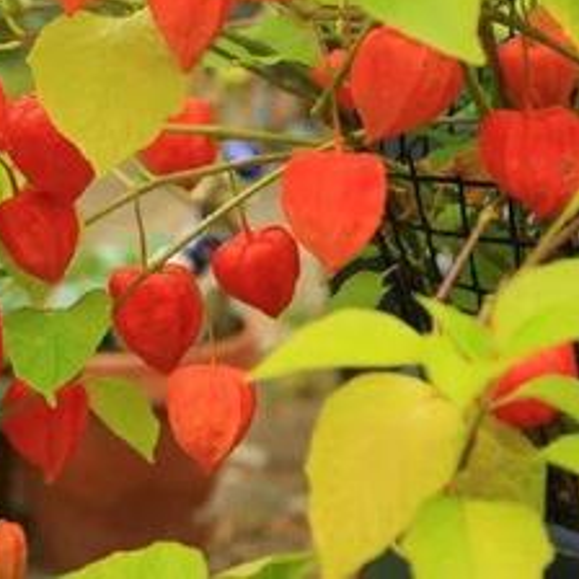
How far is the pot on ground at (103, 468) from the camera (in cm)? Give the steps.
Opposite edges: (249, 332), (42, 568)
Actual span ≈ 32.4 cm
Span in the image = √((249 - 42)² + (568 - 332)²) = 314 px
Focal length ≈ 2540 px
Depth = focal length × actual span / span in the image = 2540 × 32.4 / 314 = 262.1 cm
